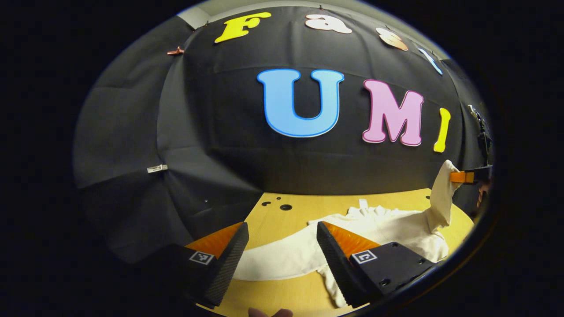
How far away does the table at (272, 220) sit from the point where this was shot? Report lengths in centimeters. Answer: 49.2 centimeters
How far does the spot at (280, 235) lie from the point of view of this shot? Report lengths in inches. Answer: 15.9 inches
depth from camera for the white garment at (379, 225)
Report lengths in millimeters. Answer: 386 millimeters
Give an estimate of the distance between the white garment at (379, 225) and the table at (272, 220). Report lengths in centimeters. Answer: 41.4 centimeters
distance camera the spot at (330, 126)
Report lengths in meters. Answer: 0.498 meters
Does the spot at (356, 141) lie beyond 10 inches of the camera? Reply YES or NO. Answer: YES
